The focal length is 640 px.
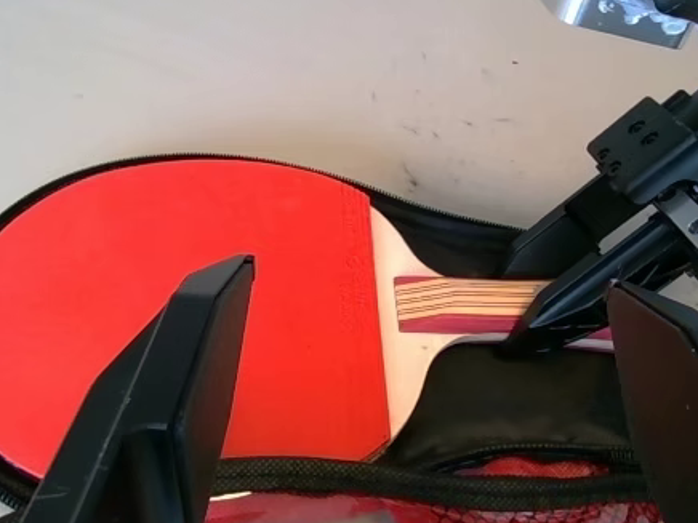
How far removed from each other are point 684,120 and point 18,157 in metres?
0.28

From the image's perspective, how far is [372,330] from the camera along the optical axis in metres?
0.24

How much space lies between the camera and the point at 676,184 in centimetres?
21.5

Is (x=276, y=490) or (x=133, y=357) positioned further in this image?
(x=276, y=490)

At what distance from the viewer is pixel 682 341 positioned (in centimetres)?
9.6

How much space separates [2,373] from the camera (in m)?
0.21

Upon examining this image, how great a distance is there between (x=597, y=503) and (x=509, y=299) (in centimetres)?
8.8

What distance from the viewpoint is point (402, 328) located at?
0.25m

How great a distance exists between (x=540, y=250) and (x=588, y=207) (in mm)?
27

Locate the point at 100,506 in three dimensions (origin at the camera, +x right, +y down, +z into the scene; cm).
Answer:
(-2.7, 2.7, 7.0)

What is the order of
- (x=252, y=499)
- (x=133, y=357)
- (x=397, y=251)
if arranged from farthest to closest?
(x=397, y=251) > (x=252, y=499) > (x=133, y=357)

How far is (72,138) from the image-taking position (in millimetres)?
316

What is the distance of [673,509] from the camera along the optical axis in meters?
0.10

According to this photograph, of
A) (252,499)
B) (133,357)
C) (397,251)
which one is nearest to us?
(133,357)

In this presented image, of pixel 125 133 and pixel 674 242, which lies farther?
pixel 125 133

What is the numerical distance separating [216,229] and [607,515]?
0.589 ft

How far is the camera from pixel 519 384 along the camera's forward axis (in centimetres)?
24.1

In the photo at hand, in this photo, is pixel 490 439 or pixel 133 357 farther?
pixel 490 439

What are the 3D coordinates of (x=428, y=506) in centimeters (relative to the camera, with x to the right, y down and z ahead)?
(2.4, 7.4, 19.1)

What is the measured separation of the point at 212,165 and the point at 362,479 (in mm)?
158

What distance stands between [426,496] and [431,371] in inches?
2.45

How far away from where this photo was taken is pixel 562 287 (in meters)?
0.24

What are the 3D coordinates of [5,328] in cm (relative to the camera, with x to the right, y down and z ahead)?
(-11.7, 2.3, 22.1)
